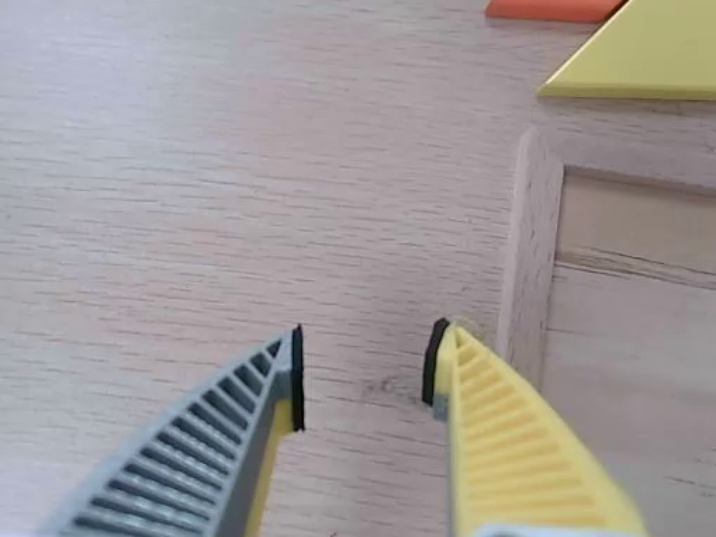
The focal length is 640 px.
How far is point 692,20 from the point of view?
7.00 inches

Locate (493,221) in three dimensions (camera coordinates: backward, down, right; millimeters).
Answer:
(-176, -13, 37)

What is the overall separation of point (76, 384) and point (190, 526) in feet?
0.312

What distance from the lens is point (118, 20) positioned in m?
0.173

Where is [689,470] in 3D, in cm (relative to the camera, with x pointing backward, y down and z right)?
(-17.4, 5.3, 8.7)

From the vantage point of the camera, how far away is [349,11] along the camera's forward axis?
7.05 inches

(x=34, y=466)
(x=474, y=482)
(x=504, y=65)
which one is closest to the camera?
(x=474, y=482)

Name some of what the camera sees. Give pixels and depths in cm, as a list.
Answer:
- wooden tray (532, 248): 17.5 cm

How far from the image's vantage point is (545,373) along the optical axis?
0.173 metres

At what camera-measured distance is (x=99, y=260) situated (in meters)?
0.166

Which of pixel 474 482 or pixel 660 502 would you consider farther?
pixel 660 502

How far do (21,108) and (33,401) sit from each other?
77mm

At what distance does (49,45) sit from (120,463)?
0.422 feet

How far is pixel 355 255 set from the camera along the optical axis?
6.77 inches

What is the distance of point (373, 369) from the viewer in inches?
6.67

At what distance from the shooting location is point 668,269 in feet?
0.586

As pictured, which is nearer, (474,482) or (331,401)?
(474,482)

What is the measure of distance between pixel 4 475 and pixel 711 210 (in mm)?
199
